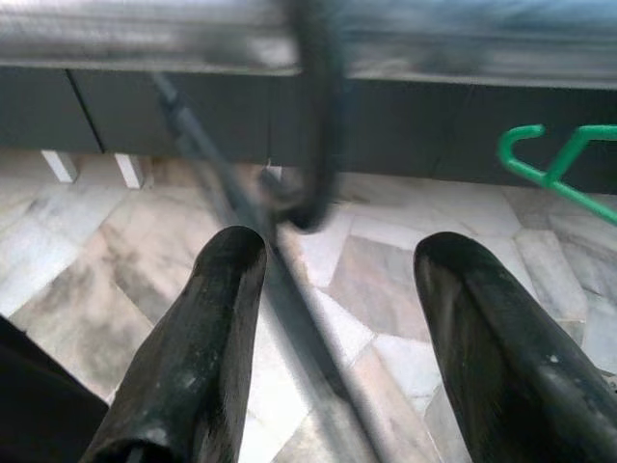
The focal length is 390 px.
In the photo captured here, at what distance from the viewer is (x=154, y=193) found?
3.531 ft

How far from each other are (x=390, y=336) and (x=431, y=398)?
150 mm

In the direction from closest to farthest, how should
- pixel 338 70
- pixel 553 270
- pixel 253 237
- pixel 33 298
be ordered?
pixel 338 70
pixel 253 237
pixel 33 298
pixel 553 270

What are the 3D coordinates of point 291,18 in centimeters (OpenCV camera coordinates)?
(-0.4, -3.5, 6.5)

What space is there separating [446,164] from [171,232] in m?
0.687

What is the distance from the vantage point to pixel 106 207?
103.4 cm

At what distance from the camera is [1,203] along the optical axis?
102.3 centimetres

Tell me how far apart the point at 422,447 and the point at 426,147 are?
60.4 cm

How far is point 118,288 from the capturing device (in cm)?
90.0

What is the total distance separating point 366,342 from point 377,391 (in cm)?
10.3

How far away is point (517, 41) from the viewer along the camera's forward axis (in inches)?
2.52

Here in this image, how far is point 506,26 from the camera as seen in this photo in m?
0.062

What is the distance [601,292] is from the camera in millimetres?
1002

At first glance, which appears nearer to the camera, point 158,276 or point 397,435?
point 397,435

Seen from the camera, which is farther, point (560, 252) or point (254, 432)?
point (560, 252)

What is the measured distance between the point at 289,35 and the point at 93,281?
3.241 ft

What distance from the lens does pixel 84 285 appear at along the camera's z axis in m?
0.898

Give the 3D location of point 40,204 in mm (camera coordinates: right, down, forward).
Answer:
(-717, -74, 1028)

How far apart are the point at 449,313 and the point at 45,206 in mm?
1193

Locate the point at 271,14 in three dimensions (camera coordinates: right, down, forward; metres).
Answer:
(-0.007, -0.036, 0.065)

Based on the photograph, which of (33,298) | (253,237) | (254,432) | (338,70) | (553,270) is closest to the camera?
(338,70)

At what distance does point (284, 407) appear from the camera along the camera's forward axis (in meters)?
0.780
